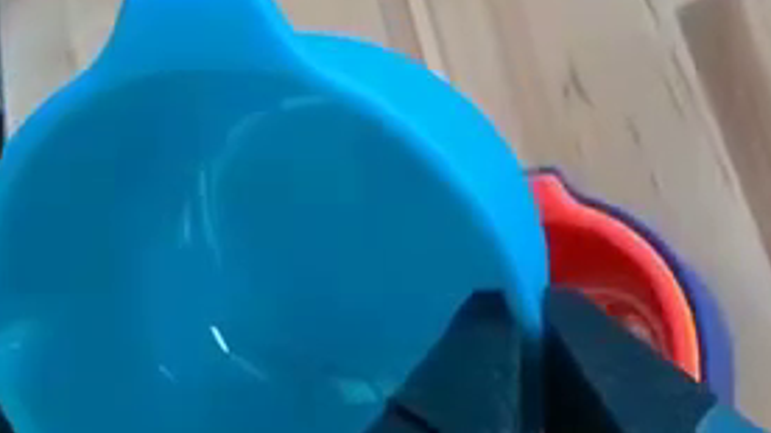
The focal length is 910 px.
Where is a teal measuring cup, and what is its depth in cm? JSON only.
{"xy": [233, 283], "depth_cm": 13.6}
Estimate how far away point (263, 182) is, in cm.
13.0
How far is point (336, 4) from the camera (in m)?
0.358
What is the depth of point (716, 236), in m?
0.266
